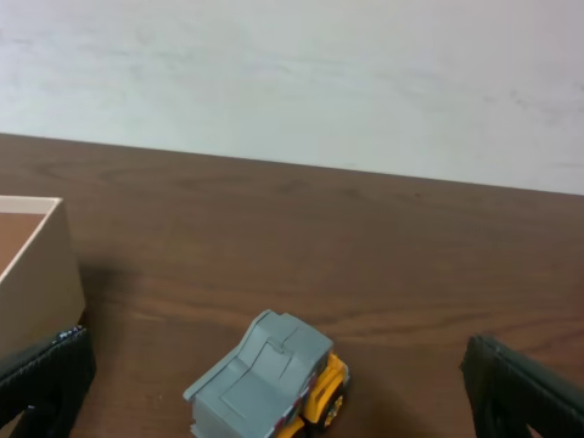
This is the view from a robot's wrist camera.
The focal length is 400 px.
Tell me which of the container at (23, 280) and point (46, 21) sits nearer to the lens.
the container at (23, 280)

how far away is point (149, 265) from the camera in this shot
37.3 cm

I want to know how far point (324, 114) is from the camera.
57.6 cm

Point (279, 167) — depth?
60.0 cm

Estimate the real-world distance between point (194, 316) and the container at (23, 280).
13.7 cm

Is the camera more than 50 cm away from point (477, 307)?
no

